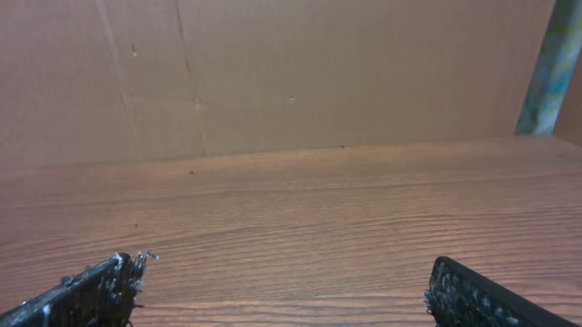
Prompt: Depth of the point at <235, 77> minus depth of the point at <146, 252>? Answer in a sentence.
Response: It's 8.0 in deeper.

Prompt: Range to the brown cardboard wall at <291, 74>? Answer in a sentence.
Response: That's 22.7 in.

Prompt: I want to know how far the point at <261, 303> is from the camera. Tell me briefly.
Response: Around 11.7 in.

